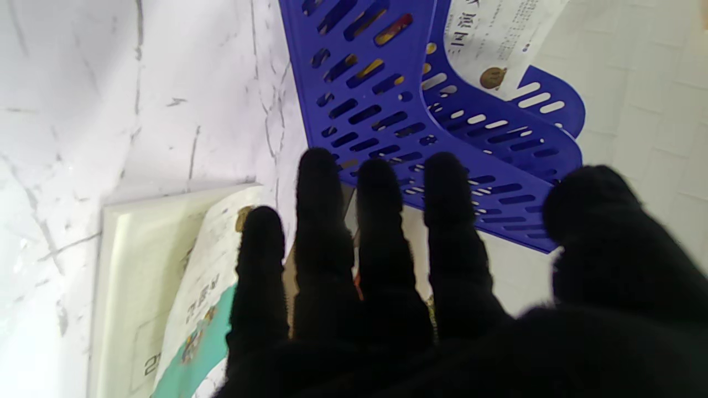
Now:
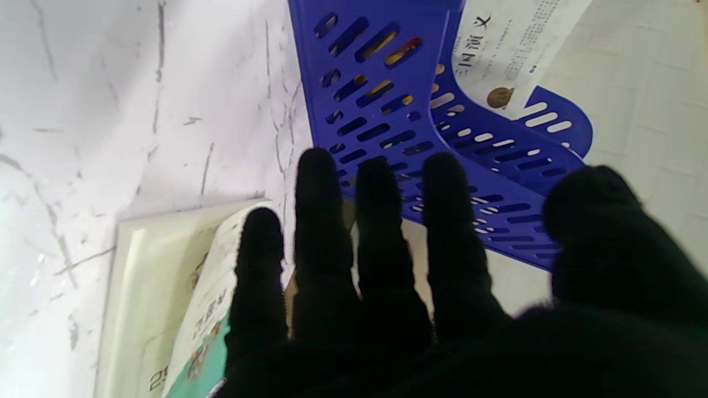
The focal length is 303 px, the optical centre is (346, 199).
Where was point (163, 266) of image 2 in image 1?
[152, 252]
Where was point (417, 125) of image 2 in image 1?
[409, 106]
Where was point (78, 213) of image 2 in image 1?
[60, 197]
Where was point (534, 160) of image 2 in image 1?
[526, 141]
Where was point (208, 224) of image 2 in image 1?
[197, 209]
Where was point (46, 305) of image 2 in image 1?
[32, 292]
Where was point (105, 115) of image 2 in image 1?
[83, 95]
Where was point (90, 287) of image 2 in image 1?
[77, 272]
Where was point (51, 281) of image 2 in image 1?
[36, 267]
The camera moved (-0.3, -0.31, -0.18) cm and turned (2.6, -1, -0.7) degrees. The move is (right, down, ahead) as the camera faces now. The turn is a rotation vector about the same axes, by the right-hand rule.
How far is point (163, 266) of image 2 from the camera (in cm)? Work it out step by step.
Match in image 1: (152, 252)
Lens distortion: small
Without the rotation = (152, 252) rotated by (-2.6, 1, 0.7) degrees = (157, 263)
Parallax in x = 157 - 163 = -6 px, too small to triangulate
Estimated depth: about 22.6 cm
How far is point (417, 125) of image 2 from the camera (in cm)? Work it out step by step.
Match in image 1: (409, 106)
Lens distortion: small
Without the rotation = (409, 106) rotated by (-2.6, 1, 0.7) degrees = (415, 121)
Parallax in y = 121 - 125 = -4 px, too small to triangulate
Estimated depth: about 26.4 cm
